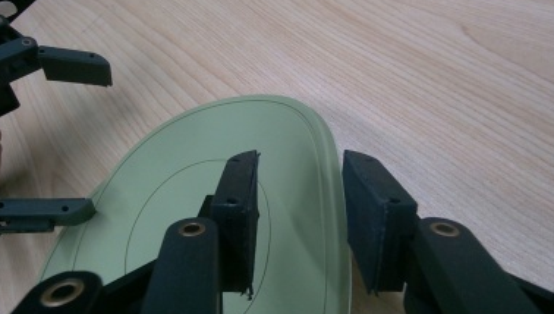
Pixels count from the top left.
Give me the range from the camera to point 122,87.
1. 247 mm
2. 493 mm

1

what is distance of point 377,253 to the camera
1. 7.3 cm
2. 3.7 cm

1

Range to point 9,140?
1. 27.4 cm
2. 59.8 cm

1

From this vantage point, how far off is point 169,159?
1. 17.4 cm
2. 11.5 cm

1

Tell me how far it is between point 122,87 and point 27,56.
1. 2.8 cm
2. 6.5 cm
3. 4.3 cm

2

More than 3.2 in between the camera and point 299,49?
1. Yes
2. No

1

